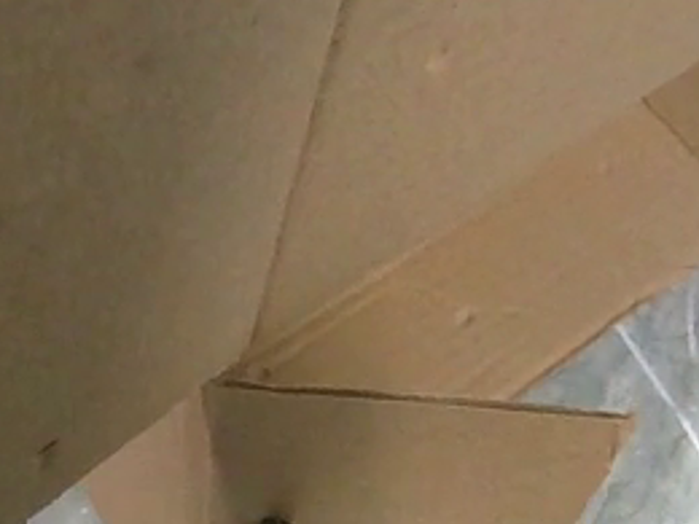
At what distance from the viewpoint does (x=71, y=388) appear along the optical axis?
8.1cm

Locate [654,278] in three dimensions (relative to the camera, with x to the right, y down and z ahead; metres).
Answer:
(0.067, 0.005, 0.254)

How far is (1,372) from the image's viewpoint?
0.072 m

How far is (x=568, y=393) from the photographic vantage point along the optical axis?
0.248 m

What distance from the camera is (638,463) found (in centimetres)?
24.6

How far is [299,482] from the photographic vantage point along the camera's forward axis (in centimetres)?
14.8

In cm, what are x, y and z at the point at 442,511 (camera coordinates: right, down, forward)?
(1.4, 3.9, 16.5)

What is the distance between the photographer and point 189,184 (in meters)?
0.078

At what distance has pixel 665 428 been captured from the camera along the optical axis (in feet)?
0.827

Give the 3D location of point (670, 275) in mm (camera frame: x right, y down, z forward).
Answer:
(71, 4, 257)

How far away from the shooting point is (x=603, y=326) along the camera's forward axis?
0.802ft

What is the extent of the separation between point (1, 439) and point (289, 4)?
0.038 meters

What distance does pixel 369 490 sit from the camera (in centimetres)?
15.5
